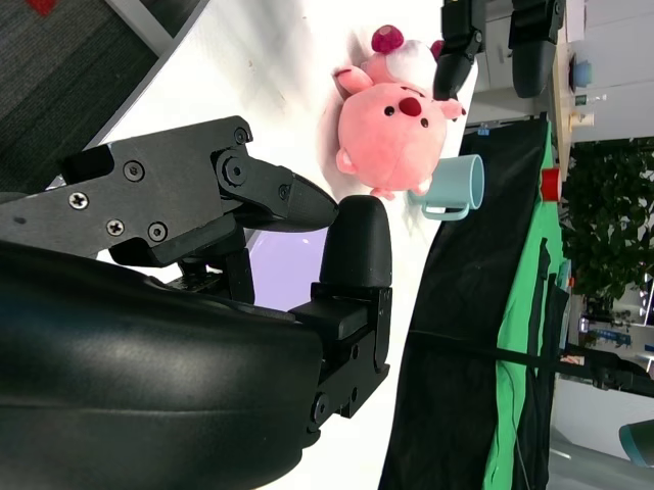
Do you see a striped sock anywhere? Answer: no
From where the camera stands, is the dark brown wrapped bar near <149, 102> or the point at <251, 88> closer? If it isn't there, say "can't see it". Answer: can't see it
What's the distance to the doll near <396, 121> from the camera position? [mm] No need to be exact. If it isn't there, say "can't see it". Answer: Roughly 398 millimeters.
Which one is closer to the lens, the point at <600, 321> or the point at <533, 431>, in this image? Answer: Closer: the point at <533, 431>
